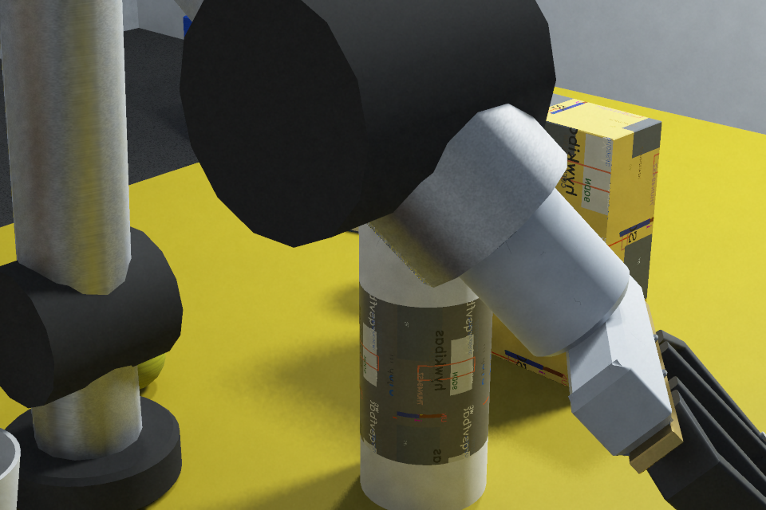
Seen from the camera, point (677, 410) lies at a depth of 499 mm.
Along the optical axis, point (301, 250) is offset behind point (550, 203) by 825 mm.
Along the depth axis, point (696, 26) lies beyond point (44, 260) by 2520 mm.
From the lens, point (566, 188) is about 1018 mm away.
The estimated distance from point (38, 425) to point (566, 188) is 417 mm.
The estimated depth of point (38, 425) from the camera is 914 mm.
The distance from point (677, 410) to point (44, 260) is 480 mm.
